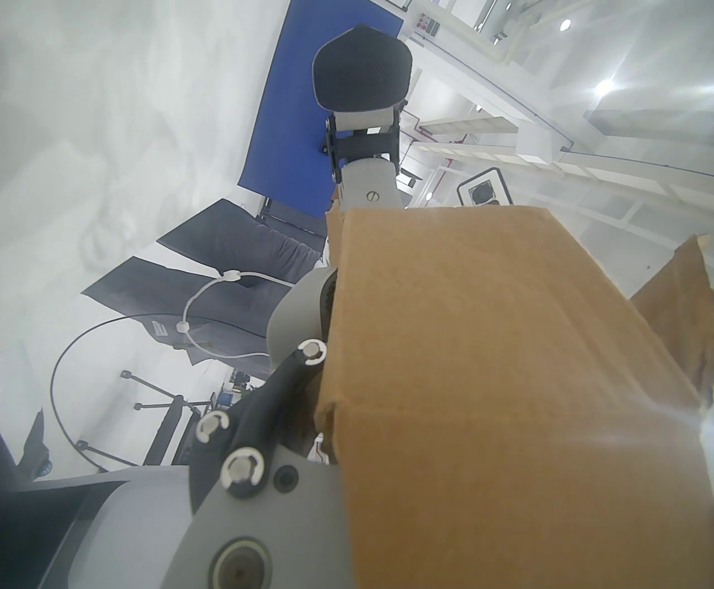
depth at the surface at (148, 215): 24.5 centimetres
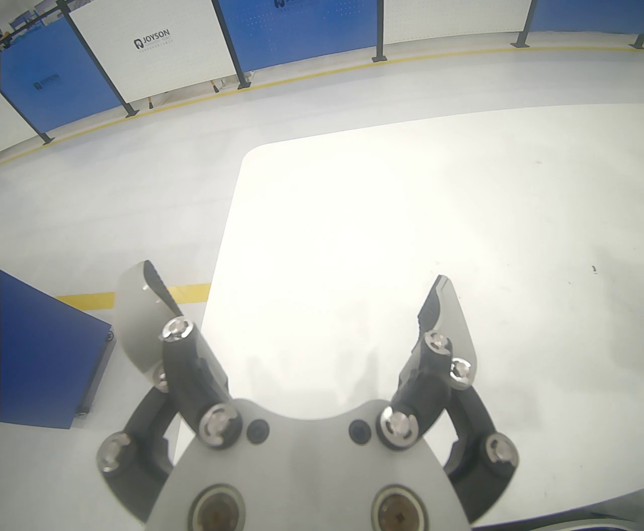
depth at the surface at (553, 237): 29.3 centimetres
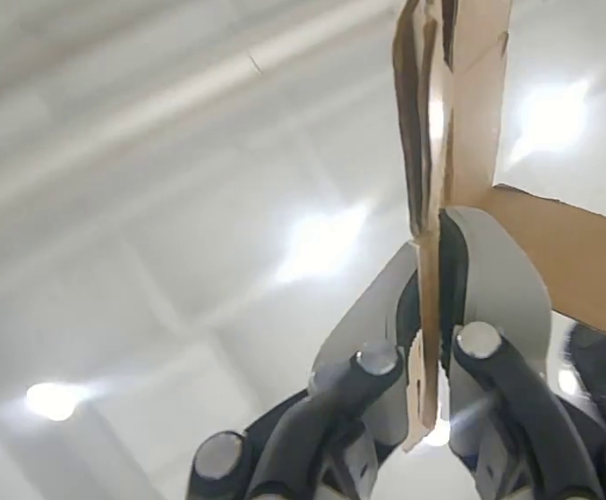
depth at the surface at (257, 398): 377.0 centimetres
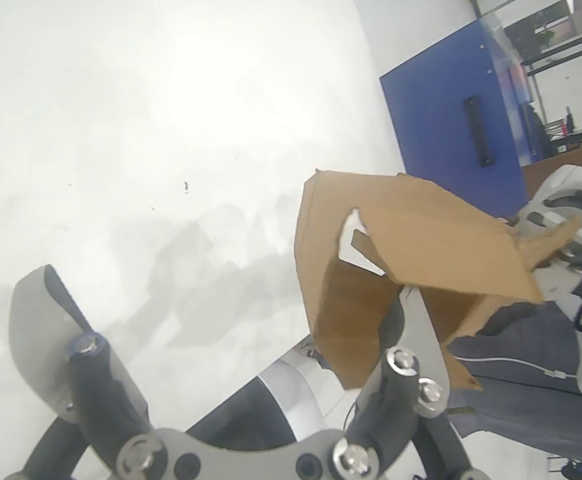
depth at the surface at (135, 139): 25.3 centimetres
